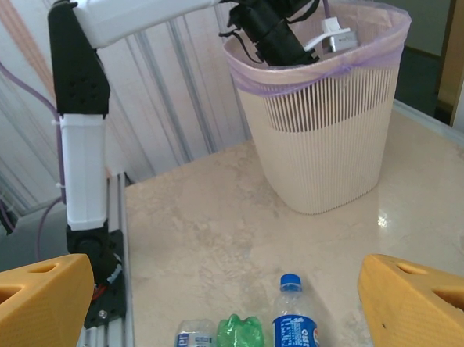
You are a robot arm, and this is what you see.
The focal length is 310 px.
Does the bin at column 325, row 128 appear somewhere other than left of the photo's centre? Format: JSON

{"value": "yes"}

Starting from the middle of the photo, should the arm slide right or left to avoid the bin at column 325, row 128? Format: JSON

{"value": "left"}

